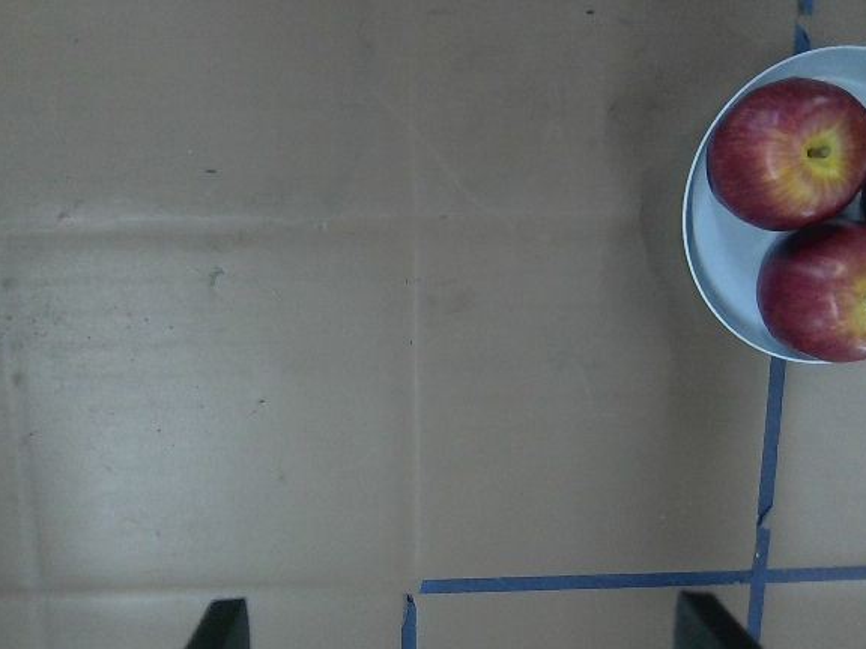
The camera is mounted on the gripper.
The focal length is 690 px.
Q: Exercise: find the lateral displacement from the fingertips to the plate near x=725, y=247. Measure in mm.
A: Close to 182 millimeters to the right.
Q: Exercise: find the lateral displacement from the fingertips to the apple near x=791, y=149. Measure in mm.
A: Close to 183 millimeters to the right.
Q: How far is it, along the gripper's heading, from the fingertips to the plate near x=725, y=247? Measure in mm.
A: Around 274 millimeters to go.
Q: Along the approach direction, how far is the apple near x=791, y=149 past the fingertips? Measure in mm.
A: 205 millimeters more.
